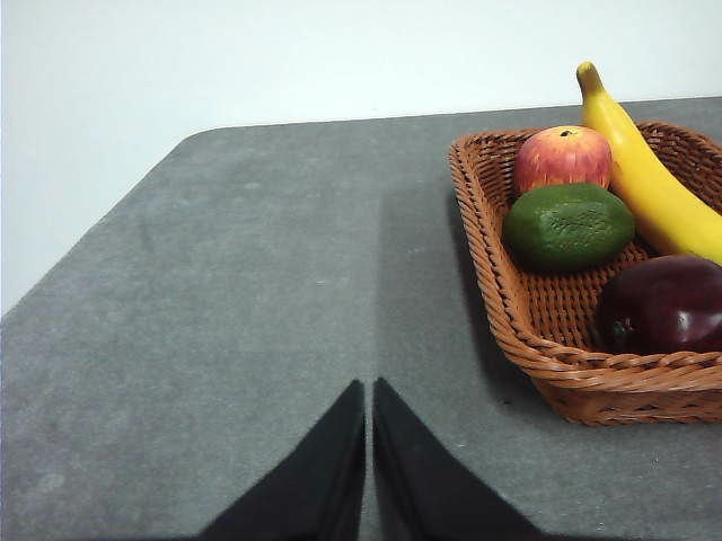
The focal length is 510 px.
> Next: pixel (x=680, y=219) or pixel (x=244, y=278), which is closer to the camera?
I'd say pixel (x=680, y=219).
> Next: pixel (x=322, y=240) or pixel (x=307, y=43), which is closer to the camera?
I'd say pixel (x=322, y=240).
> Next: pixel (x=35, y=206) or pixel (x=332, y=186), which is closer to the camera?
I'd say pixel (x=332, y=186).
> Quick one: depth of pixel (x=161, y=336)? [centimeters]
That's 33.3 centimetres.
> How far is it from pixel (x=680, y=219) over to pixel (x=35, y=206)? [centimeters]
Somewhere around 83.5 centimetres.
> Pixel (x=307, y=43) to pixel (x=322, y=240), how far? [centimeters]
My estimate is 35.9 centimetres.
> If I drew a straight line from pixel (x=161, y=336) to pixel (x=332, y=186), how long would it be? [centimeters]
That's roughly 24.7 centimetres.
